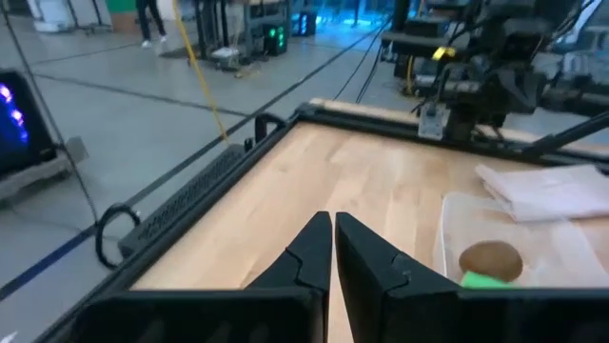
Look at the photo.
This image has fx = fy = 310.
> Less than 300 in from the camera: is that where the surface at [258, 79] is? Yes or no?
Yes.
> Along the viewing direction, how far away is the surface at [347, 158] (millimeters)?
It's 620 mm away.
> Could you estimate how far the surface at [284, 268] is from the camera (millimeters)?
Around 66 mm.
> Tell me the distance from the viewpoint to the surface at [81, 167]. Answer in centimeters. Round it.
209 cm or so.
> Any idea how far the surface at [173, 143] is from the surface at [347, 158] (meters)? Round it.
I'd say 2.16 m.
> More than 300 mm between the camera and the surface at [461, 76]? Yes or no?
Yes.
